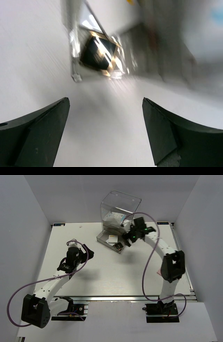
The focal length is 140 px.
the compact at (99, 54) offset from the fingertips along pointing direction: 122mm
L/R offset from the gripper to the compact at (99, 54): Left: 17mm
